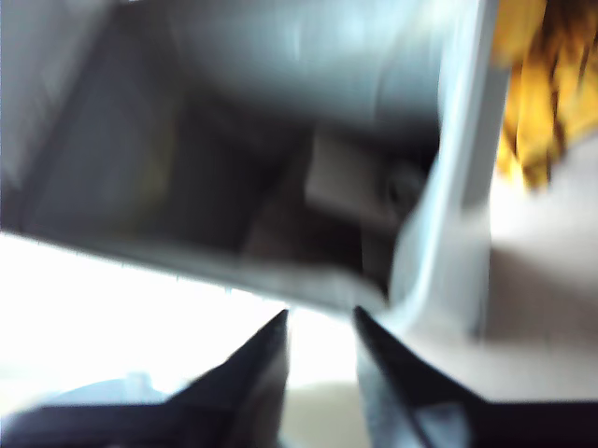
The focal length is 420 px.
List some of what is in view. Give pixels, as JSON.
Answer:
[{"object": "blurred bin", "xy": [188, 140]}]

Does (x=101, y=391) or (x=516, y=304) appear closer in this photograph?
(x=101, y=391)

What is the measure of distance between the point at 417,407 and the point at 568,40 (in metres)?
0.983

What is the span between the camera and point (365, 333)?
0.362ft

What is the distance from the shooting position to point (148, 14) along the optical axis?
1.135 ft

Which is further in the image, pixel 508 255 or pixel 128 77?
pixel 508 255

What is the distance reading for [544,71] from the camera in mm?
832

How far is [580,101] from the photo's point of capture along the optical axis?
0.810 metres

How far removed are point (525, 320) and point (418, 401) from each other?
31.26 inches

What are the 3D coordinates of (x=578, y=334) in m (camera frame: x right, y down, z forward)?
(0.460, 0.175, 0.726)

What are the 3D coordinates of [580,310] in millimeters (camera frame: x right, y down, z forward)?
(469, 135, 736)

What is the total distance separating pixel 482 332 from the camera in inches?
31.24

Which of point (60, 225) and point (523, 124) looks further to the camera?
point (523, 124)

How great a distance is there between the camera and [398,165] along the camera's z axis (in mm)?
483

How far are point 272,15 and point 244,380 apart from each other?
28.6cm

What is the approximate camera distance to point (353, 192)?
17.70 inches

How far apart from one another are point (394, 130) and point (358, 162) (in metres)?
0.059

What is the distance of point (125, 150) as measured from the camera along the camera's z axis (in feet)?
1.102
